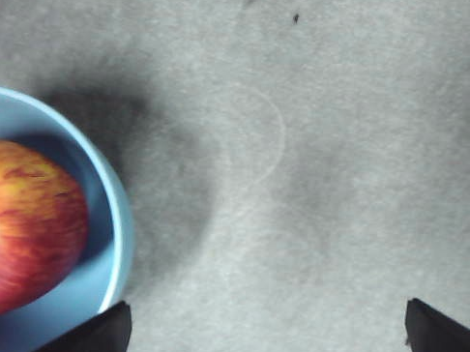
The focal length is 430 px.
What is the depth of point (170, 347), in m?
0.219
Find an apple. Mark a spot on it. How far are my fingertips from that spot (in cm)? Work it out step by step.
Where the fingertips would meet: at (272, 314), depth ≈ 12.3 cm
Apple: at (19, 208), depth ≈ 16.0 cm
Ahead = object depth - fingertip depth = 16.0 - 12.3 = 3.7 cm
Right of the fingertips ≈ -9.2 cm
Down from the fingertips ≈ -3.0 cm
Total distance = √(ahead² + right² + down²) = √(3.7² + (-9.2)² + (-3.0)²) = 10.4 cm
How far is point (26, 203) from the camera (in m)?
0.163
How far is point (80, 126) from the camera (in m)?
0.222
